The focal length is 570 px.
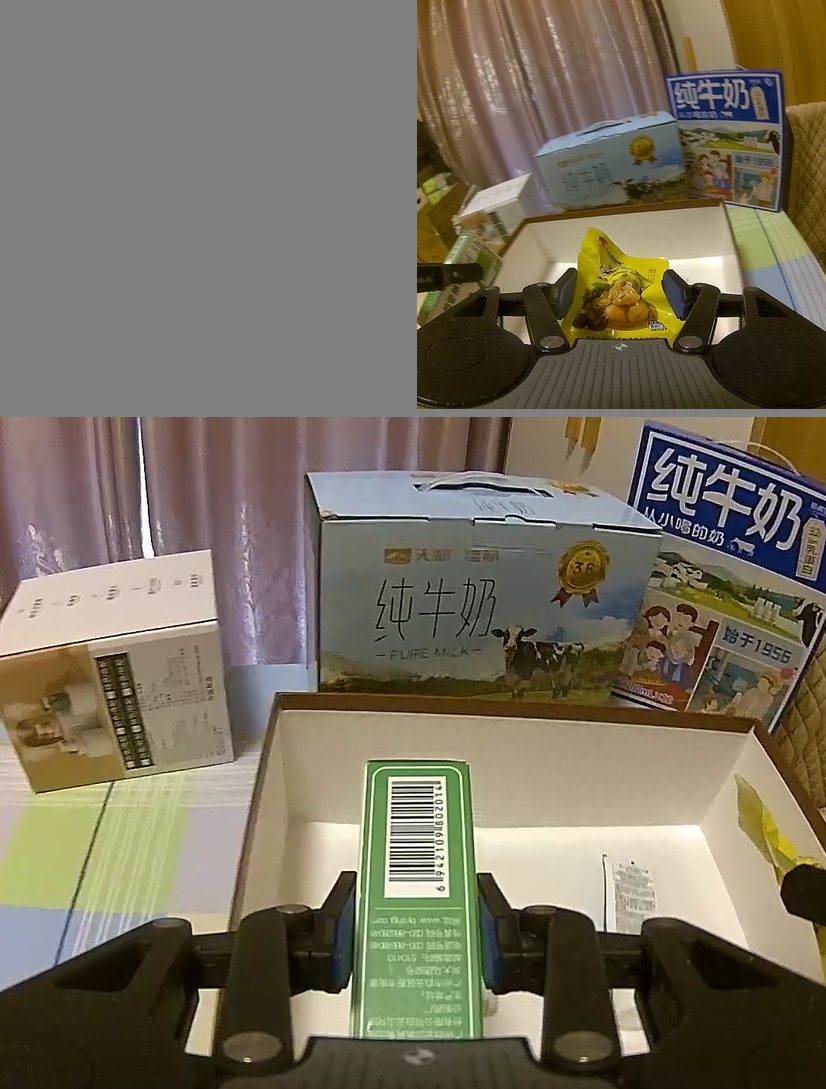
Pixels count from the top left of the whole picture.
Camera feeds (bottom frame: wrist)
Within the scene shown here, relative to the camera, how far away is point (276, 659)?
1.465 m

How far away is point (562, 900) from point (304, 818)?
7.57 inches

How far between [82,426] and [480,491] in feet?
3.535

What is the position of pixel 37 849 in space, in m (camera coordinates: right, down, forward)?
(-0.284, 0.073, 0.357)

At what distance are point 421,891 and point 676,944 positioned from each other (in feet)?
0.199

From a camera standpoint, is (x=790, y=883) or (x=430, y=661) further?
(x=430, y=661)

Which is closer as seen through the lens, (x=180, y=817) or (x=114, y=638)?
(x=114, y=638)

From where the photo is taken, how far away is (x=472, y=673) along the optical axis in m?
0.454

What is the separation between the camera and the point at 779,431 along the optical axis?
0.445 m

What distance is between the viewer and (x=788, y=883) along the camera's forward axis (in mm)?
169

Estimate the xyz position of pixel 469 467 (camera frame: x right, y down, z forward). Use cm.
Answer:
(13.0, -67.0, 121.7)

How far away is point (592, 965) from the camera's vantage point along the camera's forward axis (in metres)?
0.080

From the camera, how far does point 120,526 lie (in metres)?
1.104

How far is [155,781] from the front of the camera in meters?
0.424

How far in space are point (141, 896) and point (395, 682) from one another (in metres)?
0.246

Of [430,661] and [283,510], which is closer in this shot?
[430,661]

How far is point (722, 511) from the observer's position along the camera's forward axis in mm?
417
